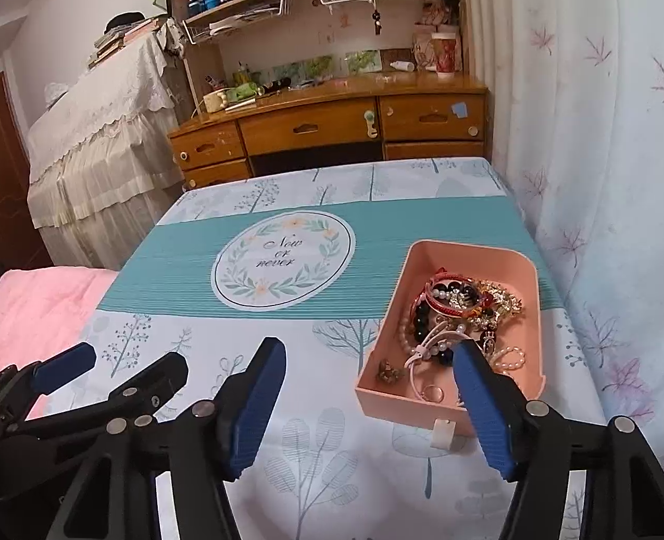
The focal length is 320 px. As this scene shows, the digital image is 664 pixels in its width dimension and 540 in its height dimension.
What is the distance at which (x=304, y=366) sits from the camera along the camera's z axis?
0.290m

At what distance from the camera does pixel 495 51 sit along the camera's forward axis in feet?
2.214

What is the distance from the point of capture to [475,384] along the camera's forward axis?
0.289 ft

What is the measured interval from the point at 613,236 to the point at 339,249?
1.177 feet

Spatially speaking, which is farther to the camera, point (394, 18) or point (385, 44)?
point (385, 44)

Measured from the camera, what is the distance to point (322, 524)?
18.0 cm

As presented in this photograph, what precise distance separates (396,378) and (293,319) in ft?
0.438

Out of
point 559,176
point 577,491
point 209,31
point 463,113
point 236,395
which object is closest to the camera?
point 236,395

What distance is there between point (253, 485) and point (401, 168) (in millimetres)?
534

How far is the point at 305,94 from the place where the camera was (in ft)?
3.258

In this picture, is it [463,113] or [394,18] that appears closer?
[463,113]

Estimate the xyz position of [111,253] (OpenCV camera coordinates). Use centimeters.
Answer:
(-122.1, -8.7, 144.9)

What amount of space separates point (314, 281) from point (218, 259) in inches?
6.69

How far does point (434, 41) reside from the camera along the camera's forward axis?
87.9 centimetres

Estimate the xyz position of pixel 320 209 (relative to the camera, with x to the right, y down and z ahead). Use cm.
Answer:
(-1.9, -9.5, 49.7)

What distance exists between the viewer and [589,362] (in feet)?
1.196

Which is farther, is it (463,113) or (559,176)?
(463,113)

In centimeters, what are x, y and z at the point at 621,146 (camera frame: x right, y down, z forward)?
(32.8, -14.5, 23.2)

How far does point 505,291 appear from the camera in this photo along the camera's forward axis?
0.951 feet

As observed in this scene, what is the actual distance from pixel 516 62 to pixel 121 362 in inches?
34.48

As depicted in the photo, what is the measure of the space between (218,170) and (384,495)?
4.006ft

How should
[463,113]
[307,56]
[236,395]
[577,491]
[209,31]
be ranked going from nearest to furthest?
[236,395] → [577,491] → [463,113] → [209,31] → [307,56]

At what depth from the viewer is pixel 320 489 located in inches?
7.95
